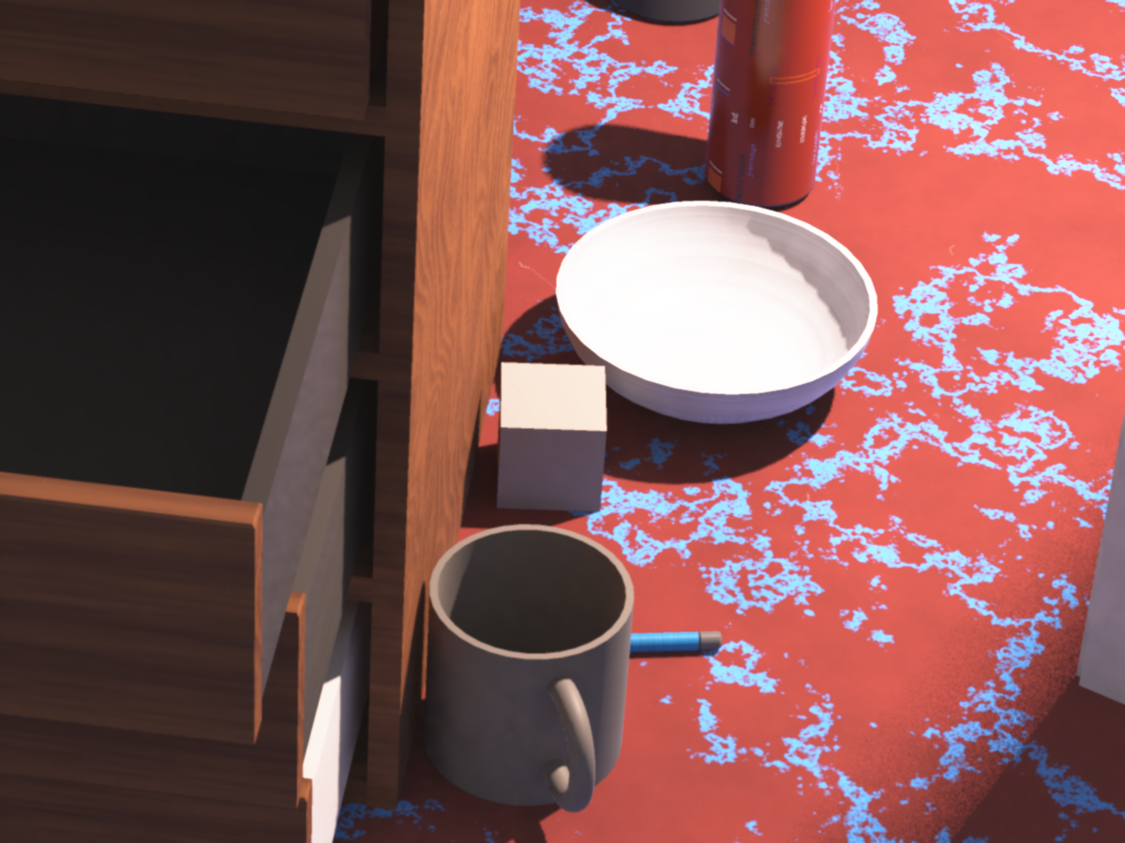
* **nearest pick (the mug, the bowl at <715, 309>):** the mug
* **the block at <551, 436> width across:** 0.04 meters
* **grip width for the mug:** 0.08 meters
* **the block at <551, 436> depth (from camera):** 1.62 meters
